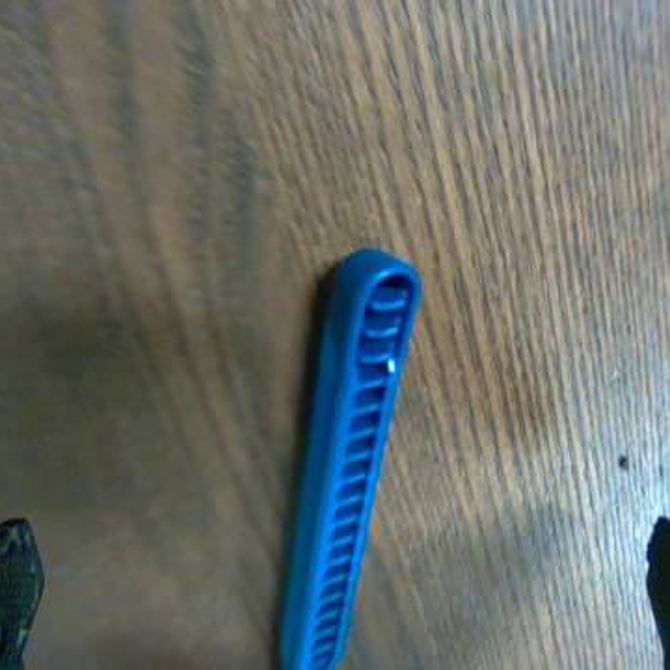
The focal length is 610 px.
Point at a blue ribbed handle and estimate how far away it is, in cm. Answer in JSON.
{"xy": [378, 285], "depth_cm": 8.9}
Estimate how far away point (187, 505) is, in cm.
11.3
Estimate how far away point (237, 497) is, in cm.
11.3
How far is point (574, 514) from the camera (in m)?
0.116
